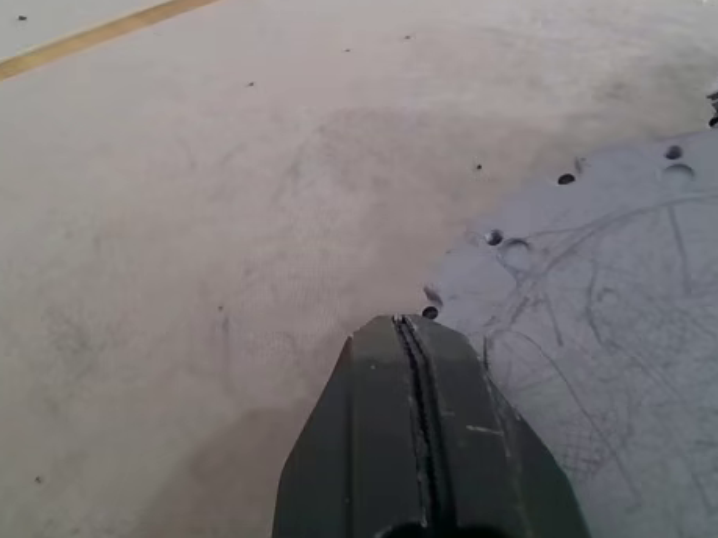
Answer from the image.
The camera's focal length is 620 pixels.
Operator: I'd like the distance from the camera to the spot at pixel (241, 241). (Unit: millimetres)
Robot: 157 mm
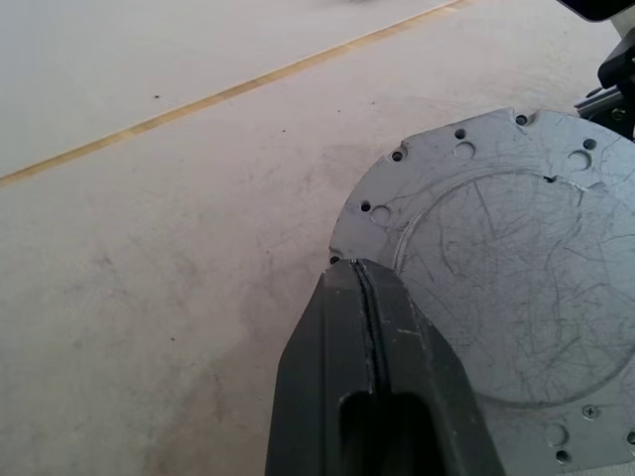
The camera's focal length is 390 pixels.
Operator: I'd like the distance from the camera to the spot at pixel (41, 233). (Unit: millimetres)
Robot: 180 mm
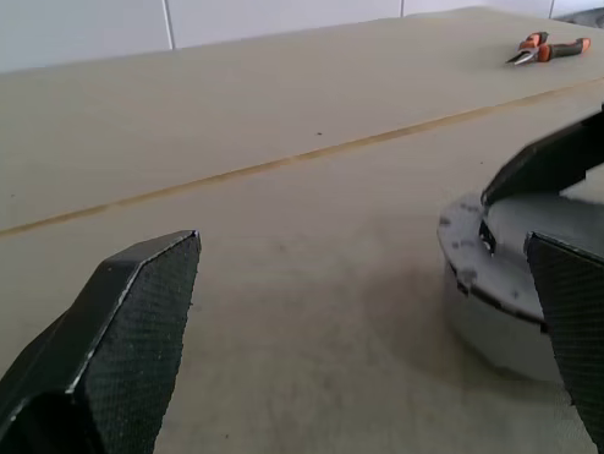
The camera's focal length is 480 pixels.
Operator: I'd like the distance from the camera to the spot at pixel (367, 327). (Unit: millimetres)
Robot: 210 mm
